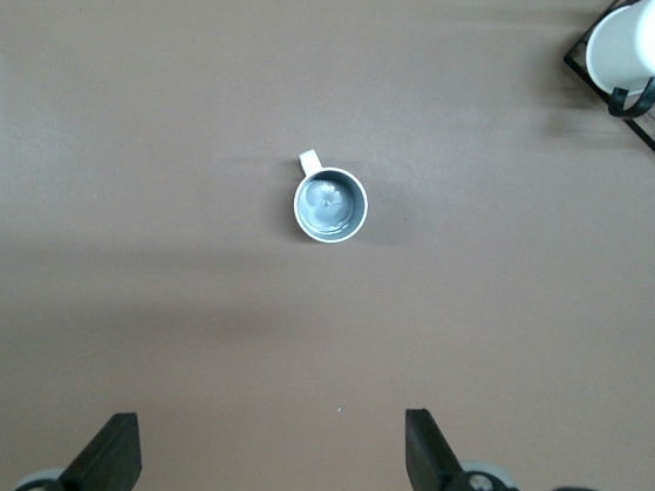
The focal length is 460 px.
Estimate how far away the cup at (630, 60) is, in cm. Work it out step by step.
Actual size ≈ 11.3 cm
Edges: (630, 5), (630, 117)
Apparent size = 117 - 5 = 112 px
Depth = focal length * actual size / apparent size = 460 * 11.3 / 112 = 46.4 cm
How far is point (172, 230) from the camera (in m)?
0.602
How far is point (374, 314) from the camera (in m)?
0.616
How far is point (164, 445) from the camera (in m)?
0.639
